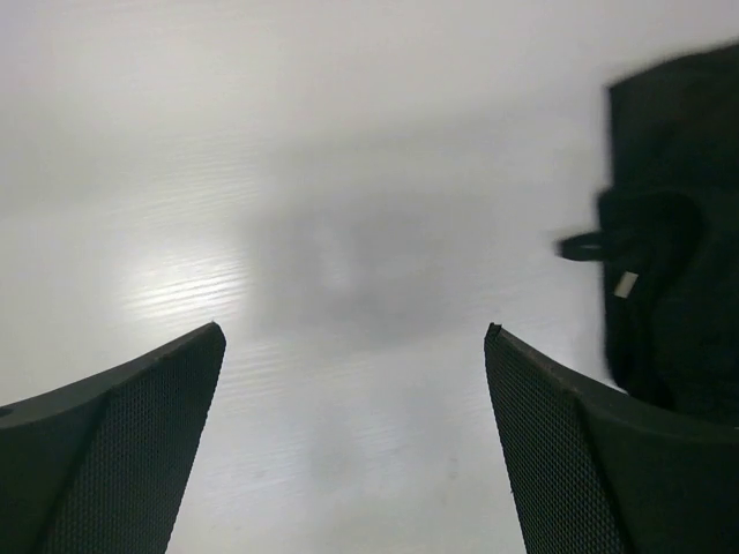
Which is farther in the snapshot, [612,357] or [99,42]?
[612,357]

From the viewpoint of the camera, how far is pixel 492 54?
1.064ft

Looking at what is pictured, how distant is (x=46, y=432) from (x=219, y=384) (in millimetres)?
258

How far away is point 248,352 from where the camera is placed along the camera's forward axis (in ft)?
1.045

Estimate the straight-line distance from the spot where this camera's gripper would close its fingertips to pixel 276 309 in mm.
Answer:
179

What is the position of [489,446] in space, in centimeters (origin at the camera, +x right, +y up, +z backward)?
(9.3, -12.9, -35.3)

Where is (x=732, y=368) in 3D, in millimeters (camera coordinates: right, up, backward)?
(267, -64, -330)

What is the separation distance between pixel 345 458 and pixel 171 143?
25.3 centimetres

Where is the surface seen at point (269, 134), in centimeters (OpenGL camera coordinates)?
(-6.8, 10.0, -30.7)

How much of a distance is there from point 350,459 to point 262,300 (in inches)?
5.33

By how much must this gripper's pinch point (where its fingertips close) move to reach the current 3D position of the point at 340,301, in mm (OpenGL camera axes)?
(-15, 2, -175)

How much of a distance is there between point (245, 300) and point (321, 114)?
0.454ft

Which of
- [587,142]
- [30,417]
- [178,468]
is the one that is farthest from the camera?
[587,142]

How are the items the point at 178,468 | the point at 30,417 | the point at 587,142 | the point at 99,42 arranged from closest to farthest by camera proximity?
the point at 30,417, the point at 178,468, the point at 99,42, the point at 587,142

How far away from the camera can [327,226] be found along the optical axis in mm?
318

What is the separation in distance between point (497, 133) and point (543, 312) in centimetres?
13.9

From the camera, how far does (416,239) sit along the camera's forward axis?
328mm

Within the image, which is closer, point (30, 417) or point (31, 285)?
point (30, 417)

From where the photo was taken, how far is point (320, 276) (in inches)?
12.62

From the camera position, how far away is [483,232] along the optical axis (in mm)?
334

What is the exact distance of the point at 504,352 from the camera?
130 mm

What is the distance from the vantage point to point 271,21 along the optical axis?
0.985 ft

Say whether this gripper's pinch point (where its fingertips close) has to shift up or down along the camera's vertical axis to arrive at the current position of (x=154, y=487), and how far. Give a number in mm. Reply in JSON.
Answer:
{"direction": "down", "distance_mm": 32}

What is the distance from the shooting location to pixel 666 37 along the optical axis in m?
0.343

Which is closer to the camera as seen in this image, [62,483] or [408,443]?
[62,483]

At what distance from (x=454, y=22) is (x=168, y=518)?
0.337 m

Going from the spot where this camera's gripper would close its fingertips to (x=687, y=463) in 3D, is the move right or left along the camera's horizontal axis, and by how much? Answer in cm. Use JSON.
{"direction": "right", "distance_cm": 4.6}
